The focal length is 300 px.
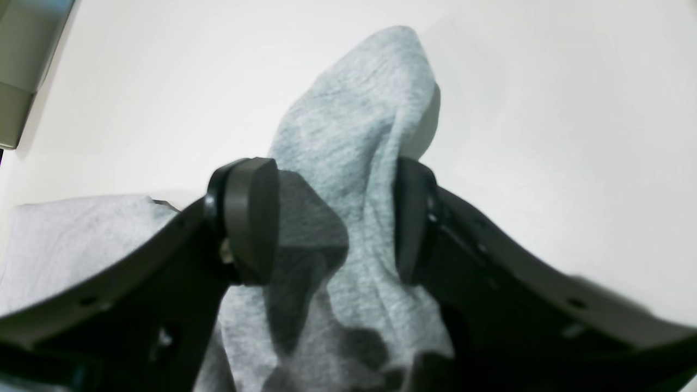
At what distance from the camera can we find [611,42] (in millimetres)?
111

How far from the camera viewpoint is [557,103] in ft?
0.378

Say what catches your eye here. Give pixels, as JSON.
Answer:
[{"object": "shirt", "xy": [354, 179]}]

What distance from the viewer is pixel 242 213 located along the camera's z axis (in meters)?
0.080

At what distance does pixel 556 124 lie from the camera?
114mm

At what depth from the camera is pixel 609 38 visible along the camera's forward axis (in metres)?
0.111

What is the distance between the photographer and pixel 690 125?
9.7cm

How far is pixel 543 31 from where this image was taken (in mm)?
122
